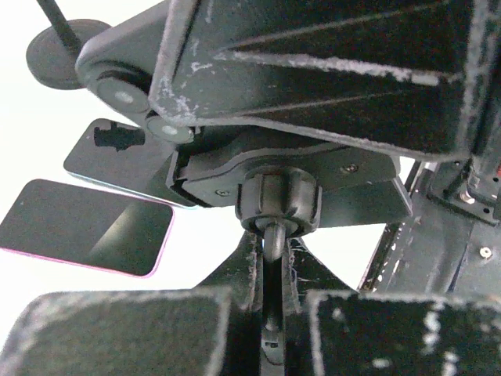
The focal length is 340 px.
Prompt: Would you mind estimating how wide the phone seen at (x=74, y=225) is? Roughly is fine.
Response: 3in, roughly.

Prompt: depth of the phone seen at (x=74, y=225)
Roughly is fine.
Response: About 12in from the camera.

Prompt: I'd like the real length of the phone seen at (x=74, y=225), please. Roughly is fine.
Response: 6in end to end.

